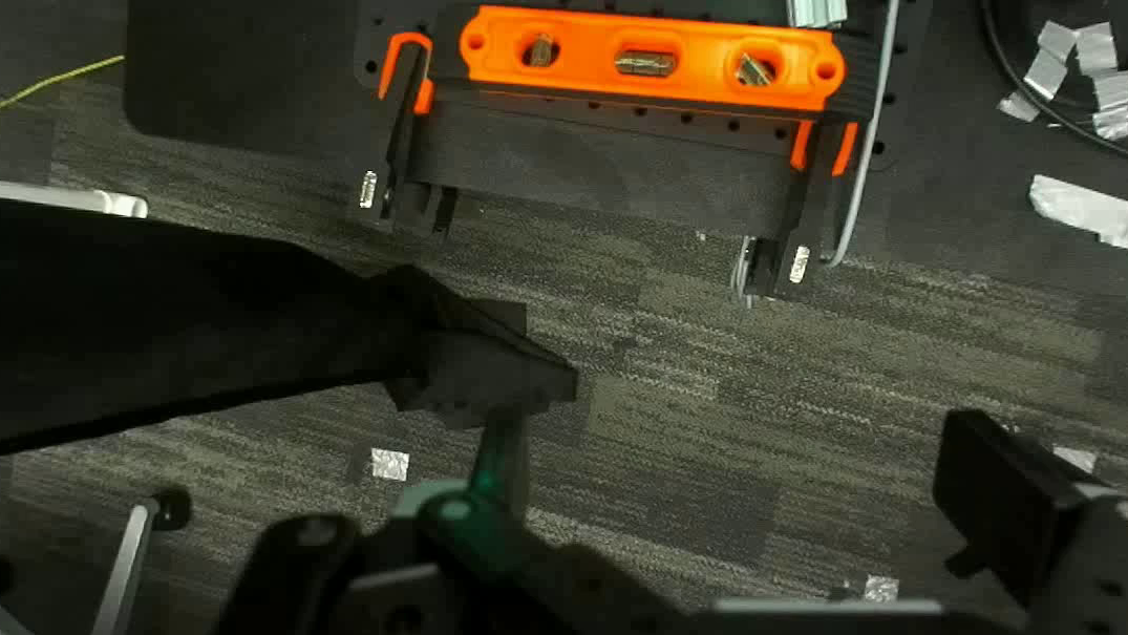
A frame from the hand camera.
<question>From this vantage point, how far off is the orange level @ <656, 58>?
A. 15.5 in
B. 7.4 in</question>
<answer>A.</answer>
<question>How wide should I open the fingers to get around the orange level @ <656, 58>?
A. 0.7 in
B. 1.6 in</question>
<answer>B.</answer>
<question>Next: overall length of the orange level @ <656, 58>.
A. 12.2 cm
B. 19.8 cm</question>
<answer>B.</answer>
